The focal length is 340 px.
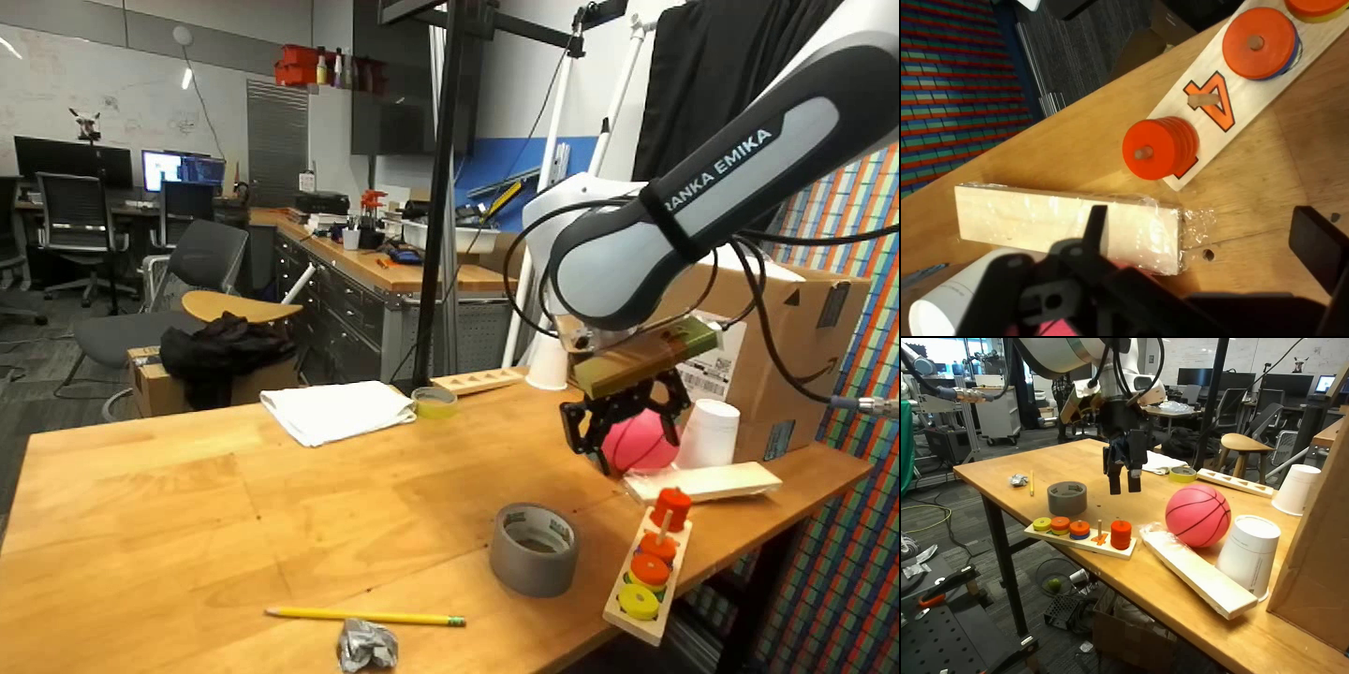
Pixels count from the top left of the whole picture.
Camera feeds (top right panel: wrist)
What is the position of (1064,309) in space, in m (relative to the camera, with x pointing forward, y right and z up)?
(0.116, -0.020, -0.048)

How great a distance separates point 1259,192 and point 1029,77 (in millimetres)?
1273

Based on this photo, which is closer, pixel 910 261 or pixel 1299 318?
pixel 1299 318

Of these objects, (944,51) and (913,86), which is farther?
(944,51)

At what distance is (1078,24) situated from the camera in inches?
51.14

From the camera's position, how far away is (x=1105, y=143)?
282mm

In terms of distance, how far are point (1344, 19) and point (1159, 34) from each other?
81.7 centimetres

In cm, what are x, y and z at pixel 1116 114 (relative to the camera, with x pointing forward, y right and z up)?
(27.1, -0.7, 4.3)

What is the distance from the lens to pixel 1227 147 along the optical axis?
23.4 centimetres

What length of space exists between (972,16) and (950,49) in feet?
0.619

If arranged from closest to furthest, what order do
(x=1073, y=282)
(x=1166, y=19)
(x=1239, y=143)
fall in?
(x=1073, y=282)
(x=1239, y=143)
(x=1166, y=19)

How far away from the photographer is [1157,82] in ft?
0.819

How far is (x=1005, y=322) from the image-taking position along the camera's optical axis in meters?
0.084

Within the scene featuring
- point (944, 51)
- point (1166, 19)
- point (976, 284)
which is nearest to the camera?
point (976, 284)

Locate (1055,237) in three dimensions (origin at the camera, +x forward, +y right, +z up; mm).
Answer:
(294, -59, -59)

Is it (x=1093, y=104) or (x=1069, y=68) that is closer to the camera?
(x=1093, y=104)

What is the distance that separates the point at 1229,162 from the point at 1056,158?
0.154 meters

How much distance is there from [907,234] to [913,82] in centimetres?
64.7

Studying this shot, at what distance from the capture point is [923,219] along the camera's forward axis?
0.435 m

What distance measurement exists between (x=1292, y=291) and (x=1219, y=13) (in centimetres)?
96.3

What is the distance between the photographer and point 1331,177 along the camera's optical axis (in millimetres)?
207

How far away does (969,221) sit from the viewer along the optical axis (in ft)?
1.073

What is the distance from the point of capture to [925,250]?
17.63 inches
